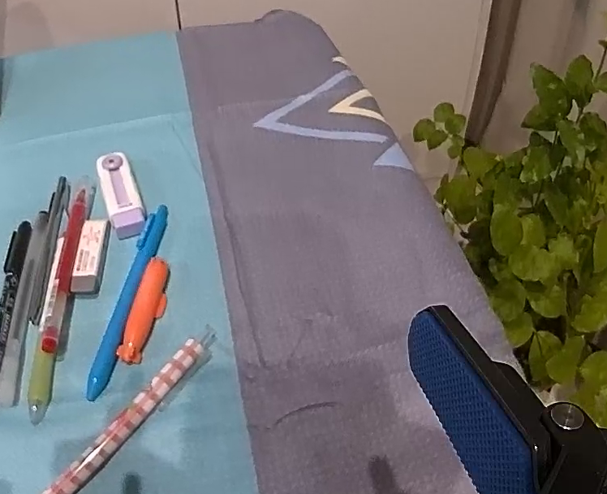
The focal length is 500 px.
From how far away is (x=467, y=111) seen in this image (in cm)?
92.3

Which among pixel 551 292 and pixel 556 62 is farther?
pixel 556 62

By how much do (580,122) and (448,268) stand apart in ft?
0.95

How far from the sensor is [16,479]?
0.20 m

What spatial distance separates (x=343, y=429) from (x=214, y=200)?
0.18m

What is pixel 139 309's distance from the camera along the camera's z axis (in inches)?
10.31

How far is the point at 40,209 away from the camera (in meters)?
0.32

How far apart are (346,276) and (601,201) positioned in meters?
0.39

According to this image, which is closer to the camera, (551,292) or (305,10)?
(551,292)

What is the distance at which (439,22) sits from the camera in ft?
2.51

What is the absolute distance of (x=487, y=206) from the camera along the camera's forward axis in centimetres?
57.8

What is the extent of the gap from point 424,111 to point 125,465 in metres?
0.83

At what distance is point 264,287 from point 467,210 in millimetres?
409

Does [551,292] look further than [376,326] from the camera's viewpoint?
Yes

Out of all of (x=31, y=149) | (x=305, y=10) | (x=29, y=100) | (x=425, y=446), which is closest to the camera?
(x=425, y=446)

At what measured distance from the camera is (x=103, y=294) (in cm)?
27.8

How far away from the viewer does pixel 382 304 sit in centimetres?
28.5

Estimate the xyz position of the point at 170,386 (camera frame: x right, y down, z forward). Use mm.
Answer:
(-63, 70, 235)

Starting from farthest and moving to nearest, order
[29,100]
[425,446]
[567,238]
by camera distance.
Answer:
[567,238] > [29,100] > [425,446]

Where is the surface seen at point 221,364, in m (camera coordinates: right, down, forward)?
(-0.040, 0.062, 0.254)

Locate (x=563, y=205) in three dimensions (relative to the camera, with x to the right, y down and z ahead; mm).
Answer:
(294, -34, 507)

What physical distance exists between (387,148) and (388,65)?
49.6cm

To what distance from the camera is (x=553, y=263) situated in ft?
1.59
